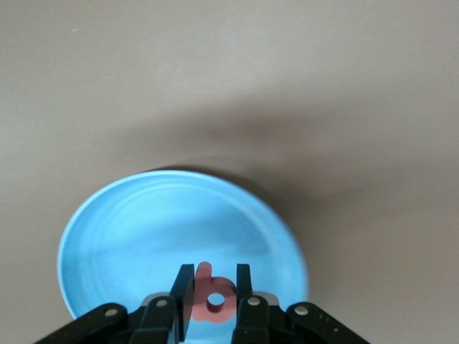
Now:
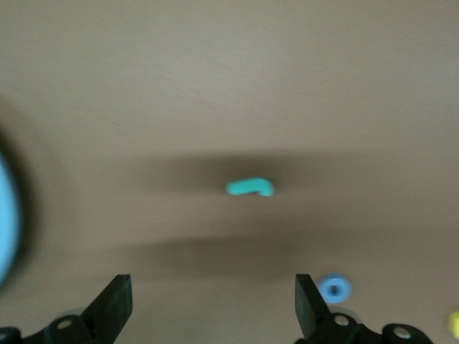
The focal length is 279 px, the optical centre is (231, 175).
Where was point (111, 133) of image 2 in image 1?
[371, 176]
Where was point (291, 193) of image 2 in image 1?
out of view
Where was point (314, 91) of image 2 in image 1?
out of view
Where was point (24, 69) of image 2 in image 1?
[280, 132]
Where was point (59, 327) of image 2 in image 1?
on the gripper
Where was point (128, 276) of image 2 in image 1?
on the gripper
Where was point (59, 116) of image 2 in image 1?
[317, 170]
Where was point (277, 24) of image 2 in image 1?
out of view
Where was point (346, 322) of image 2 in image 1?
on the gripper
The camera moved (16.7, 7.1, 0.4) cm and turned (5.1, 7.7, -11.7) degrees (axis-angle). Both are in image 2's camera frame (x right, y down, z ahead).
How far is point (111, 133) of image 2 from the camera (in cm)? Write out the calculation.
In image 1: (371, 176)
Lens distortion: small
Corrected for the turn = (371, 176) rotated by (-5.1, -7.7, 11.7) degrees = (323, 223)
Shift in x = 323 - 111 = 212 px
Pixels from centre = 323 - 231 = 92 px
Depth = (focal length * move right - pixels from centre * move ahead) / shift = (279 * 16.7 - 92 * 0.4) / 212 = (4659.3 - 36.8) / 212 = 4622.5 / 212 = 21.8 cm
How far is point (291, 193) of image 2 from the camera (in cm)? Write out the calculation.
In image 1: out of view, so can't triangulate
Depth ≈ 23.0 cm
